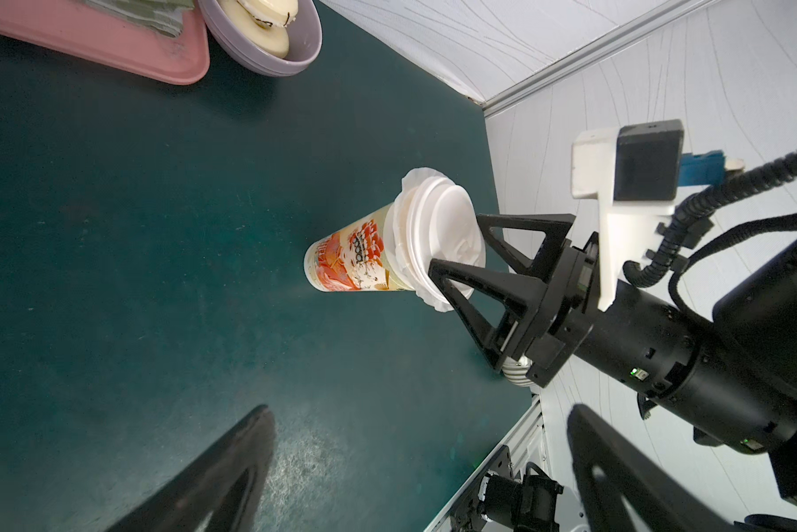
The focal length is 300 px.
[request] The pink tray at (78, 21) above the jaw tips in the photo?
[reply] Yes.
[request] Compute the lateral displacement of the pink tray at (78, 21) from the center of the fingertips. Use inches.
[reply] Roughly 10.3 inches left for the pink tray.
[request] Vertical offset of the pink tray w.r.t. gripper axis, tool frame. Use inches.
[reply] 5.4 inches up in the wrist view.
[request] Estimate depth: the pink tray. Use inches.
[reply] Depth: 8.9 inches.
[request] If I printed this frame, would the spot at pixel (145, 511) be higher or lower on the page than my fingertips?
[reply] The spot at pixel (145, 511) is lower in the frame.
